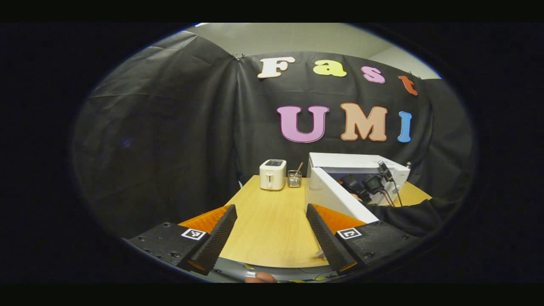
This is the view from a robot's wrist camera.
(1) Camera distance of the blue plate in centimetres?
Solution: I can't see the blue plate here.
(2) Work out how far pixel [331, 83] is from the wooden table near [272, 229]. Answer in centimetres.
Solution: 92.3 centimetres
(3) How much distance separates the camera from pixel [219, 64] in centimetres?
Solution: 60.7 centimetres
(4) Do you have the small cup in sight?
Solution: yes
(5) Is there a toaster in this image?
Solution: yes
